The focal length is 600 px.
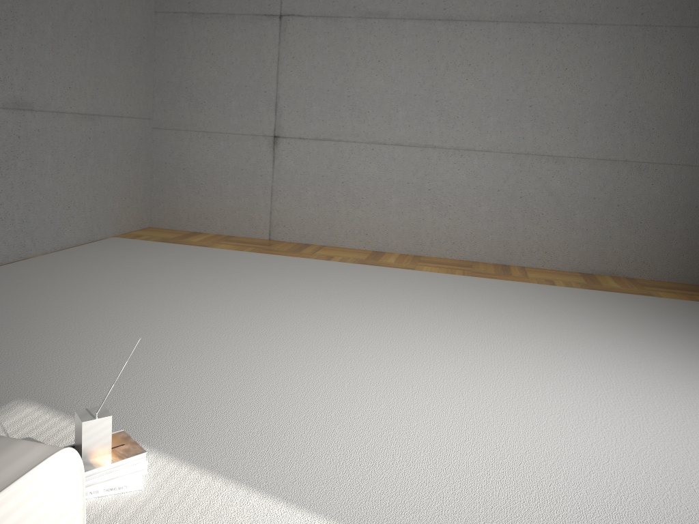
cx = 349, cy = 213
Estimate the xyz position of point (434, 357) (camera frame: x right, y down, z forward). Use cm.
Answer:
(46, 78, 326)

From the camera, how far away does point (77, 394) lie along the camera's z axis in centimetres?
255

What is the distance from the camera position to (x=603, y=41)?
5.51 m

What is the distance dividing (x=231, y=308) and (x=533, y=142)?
11.1 feet

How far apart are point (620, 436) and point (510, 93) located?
386 cm

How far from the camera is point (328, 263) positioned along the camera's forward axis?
546 centimetres

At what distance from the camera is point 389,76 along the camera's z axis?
5953mm

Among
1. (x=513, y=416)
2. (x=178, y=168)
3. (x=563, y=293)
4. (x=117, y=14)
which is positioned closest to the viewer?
(x=513, y=416)

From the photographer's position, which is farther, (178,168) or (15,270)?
(178,168)

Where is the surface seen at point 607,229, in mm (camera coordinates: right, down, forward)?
(2431, 150, 5692)

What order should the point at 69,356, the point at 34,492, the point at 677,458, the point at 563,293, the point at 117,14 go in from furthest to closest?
the point at 117,14
the point at 563,293
the point at 69,356
the point at 677,458
the point at 34,492

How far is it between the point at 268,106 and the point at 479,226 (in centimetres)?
247

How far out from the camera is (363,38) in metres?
5.96

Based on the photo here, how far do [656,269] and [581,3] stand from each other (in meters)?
2.57

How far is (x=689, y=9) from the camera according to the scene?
5.34 m

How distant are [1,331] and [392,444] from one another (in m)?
2.22

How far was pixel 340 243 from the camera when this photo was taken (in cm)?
625

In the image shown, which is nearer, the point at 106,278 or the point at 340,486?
the point at 340,486

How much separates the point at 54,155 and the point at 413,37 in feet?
11.2

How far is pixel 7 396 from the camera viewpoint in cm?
249

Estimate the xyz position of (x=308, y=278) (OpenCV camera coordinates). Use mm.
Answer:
(-325, 520, 4824)

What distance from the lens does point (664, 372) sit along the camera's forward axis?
10.7 ft
